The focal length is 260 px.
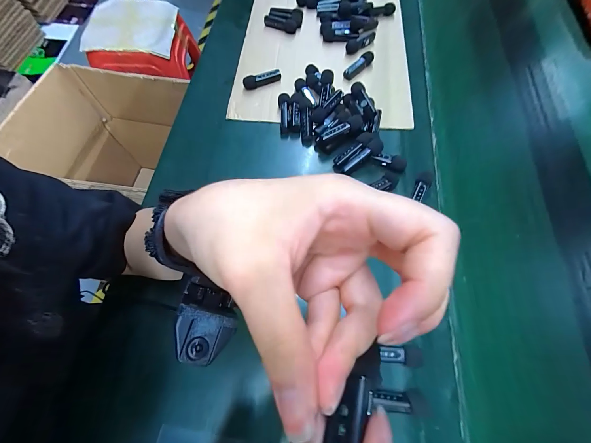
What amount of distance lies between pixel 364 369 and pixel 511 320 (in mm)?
380

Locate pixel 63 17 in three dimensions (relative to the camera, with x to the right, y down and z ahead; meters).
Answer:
(-1.555, -1.364, 1.725)

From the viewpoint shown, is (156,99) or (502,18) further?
(502,18)

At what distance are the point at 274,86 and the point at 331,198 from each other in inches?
16.47

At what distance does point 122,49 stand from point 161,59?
119 millimetres

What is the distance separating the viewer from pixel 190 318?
0.430 feet

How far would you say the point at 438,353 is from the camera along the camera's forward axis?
0.284 metres

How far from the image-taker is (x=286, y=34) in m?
0.494

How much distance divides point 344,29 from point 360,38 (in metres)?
0.034

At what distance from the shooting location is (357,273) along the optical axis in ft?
0.367

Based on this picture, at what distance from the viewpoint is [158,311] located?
30.9 centimetres

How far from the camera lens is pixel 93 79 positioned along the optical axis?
0.592m

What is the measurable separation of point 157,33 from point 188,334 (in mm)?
1158

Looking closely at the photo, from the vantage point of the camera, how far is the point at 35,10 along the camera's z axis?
1.640 meters

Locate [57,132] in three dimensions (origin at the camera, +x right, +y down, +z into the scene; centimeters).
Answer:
(-66.9, -25.1, 72.5)

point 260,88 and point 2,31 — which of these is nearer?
point 260,88

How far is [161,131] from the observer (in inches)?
28.94

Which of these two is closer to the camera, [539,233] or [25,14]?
[539,233]

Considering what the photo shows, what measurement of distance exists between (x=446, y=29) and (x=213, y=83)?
0.863 m

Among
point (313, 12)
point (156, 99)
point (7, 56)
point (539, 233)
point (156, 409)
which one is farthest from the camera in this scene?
point (7, 56)

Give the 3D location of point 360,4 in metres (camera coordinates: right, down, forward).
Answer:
(0.121, -0.404, 0.479)

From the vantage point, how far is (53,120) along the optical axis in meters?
0.704

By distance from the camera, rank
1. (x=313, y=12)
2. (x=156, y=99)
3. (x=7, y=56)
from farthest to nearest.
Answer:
1. (x=7, y=56)
2. (x=156, y=99)
3. (x=313, y=12)
